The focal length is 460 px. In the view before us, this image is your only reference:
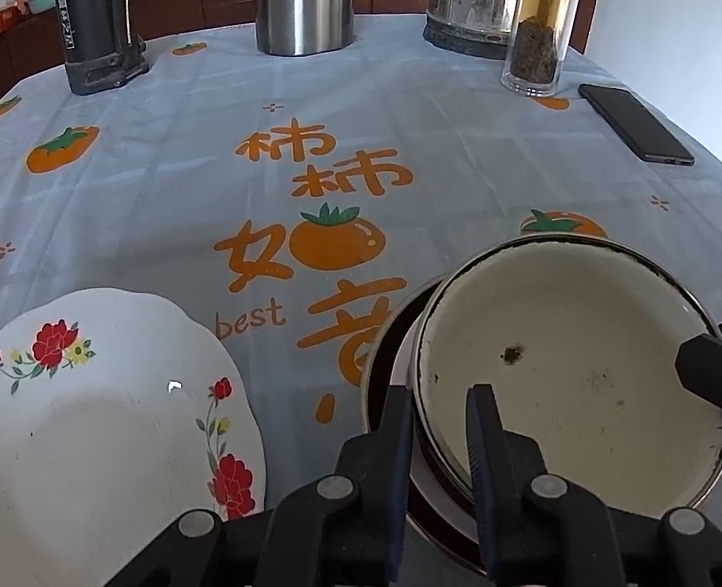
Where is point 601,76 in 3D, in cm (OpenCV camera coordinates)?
(31.6, -29.6, 50.2)

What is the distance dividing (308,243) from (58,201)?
0.24 meters

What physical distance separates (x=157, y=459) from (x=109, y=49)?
52.2cm

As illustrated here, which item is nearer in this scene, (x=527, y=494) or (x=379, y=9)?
(x=527, y=494)

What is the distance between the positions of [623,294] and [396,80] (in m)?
0.38

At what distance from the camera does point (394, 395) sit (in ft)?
0.38

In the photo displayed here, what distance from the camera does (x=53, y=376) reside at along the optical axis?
0.18m

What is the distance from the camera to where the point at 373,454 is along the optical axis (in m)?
0.09

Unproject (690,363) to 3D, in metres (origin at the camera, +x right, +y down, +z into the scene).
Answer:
(0.099, 0.023, 0.110)

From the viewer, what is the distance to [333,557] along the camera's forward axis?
0.227 feet

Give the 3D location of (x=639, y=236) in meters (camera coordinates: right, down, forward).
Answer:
(0.196, -0.040, 0.277)

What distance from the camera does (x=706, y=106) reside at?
51.41 inches

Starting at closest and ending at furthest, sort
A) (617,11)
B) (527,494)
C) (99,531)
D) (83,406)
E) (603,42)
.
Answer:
(527,494), (99,531), (83,406), (617,11), (603,42)

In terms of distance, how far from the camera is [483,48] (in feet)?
1.67

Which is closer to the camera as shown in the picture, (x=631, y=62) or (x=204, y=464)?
(x=204, y=464)

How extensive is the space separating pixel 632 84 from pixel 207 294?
227.3cm

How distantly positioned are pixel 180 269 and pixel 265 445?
0.13 m

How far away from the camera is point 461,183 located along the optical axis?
0.31 metres

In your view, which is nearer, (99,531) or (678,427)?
(678,427)

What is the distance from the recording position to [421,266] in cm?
25.8

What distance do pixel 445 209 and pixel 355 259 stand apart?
76 millimetres

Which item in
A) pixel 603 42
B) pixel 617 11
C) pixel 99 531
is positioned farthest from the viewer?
pixel 603 42

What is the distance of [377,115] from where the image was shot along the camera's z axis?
1.269ft
